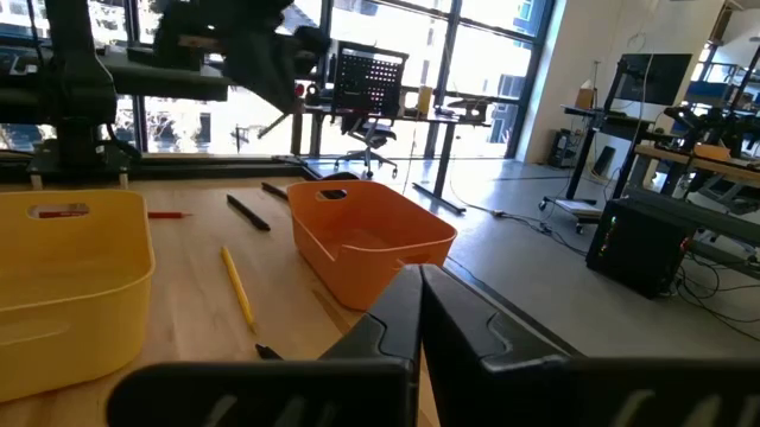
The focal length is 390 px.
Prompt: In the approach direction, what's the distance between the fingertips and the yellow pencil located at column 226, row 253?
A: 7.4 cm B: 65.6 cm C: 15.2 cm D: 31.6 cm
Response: D

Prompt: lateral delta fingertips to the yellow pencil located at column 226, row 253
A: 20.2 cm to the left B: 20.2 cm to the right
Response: A

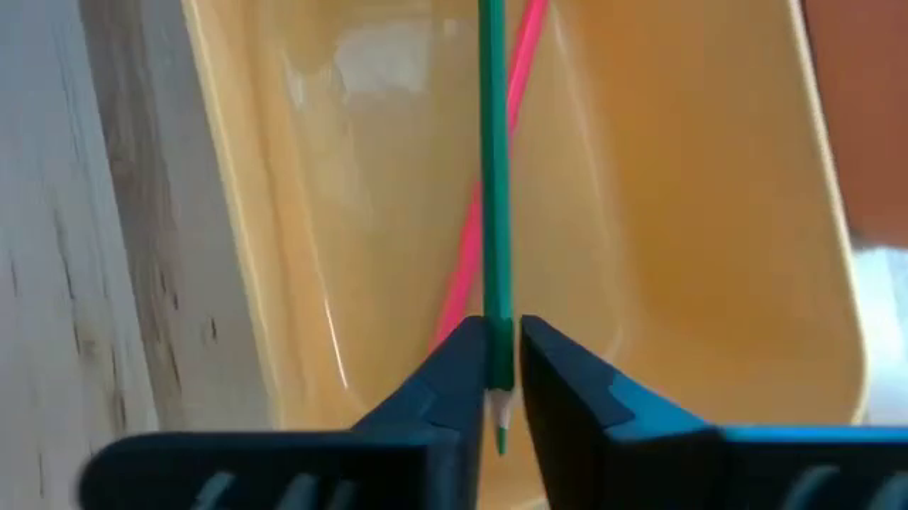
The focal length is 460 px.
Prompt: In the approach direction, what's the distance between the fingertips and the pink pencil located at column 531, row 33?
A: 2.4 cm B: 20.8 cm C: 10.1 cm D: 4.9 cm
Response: C

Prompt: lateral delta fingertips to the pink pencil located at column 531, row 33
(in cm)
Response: 1.6 cm to the right

